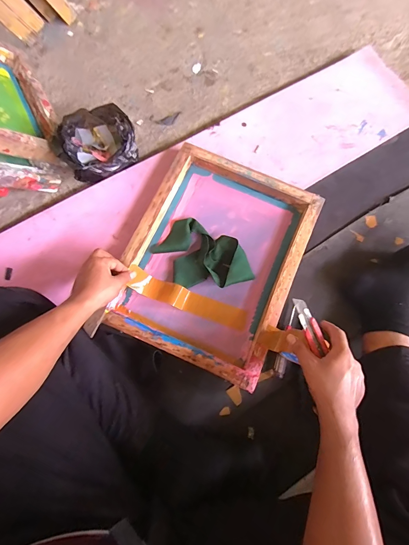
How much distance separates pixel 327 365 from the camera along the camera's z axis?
1.546ft

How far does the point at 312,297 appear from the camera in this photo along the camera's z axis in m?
0.686

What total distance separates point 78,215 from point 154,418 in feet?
1.505

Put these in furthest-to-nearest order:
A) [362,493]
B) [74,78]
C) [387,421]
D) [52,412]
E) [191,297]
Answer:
[74,78]
[191,297]
[387,421]
[52,412]
[362,493]

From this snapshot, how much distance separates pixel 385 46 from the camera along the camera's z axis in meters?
0.907

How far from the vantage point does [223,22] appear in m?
0.909

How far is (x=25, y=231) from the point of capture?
2.238 ft

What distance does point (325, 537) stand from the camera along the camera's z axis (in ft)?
1.167

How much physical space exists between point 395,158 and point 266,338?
588 mm

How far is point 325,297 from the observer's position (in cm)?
68.2

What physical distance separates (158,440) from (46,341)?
0.860ft

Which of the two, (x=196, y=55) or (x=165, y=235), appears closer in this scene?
(x=165, y=235)

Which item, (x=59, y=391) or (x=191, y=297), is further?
(x=191, y=297)

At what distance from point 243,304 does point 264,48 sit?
74.8 centimetres

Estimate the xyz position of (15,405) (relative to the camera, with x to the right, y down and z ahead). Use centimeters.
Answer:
(-24.4, 17.1, 40.2)

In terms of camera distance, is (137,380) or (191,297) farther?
(191,297)

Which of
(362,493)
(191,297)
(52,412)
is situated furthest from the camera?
(191,297)

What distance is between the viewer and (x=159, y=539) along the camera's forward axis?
0.401 metres

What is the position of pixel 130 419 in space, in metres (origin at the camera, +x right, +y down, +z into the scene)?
(-0.129, 0.258, 0.546)

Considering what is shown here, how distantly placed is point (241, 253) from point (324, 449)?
0.386 meters

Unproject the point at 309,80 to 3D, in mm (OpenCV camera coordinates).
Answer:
(279, -511, 829)

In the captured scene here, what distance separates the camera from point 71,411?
48.2 centimetres

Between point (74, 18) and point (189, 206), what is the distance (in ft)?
2.147
